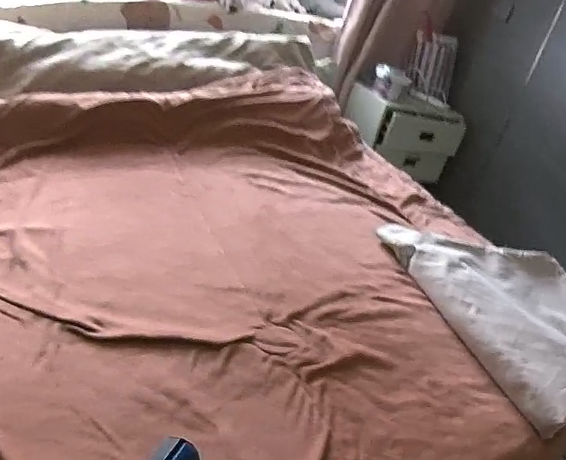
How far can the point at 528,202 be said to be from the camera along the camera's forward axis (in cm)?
156.6

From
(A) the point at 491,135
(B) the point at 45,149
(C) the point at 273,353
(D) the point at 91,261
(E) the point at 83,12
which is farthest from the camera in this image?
(A) the point at 491,135

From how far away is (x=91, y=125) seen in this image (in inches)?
34.34

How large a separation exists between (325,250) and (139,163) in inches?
16.03

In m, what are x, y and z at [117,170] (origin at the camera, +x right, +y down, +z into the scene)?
(-0.311, -0.117, 0.814)

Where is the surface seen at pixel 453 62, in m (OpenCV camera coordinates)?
(0.716, -0.775, 1.865)

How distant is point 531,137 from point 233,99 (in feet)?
3.854

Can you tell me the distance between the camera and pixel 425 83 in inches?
71.44

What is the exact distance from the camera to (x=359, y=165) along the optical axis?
1033mm

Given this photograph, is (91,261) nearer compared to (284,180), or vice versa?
(91,261)

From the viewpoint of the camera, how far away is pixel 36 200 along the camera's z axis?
69.0 cm

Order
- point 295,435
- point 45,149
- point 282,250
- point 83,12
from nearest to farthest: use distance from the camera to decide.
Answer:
point 295,435 < point 282,250 < point 45,149 < point 83,12

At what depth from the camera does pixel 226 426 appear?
16.37 inches

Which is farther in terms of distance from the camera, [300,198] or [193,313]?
[300,198]

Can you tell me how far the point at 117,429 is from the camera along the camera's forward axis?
38.9 cm

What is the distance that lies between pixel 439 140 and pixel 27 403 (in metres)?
1.735

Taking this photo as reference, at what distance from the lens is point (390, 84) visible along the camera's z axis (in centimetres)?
166.5

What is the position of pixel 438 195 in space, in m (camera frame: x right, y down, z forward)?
(0.690, -0.168, 1.985)

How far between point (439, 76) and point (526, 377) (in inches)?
64.25

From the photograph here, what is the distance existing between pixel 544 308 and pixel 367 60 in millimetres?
1401

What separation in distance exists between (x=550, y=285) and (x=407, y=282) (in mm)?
279

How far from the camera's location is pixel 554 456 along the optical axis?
0.464m

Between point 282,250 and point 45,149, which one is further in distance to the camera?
point 45,149
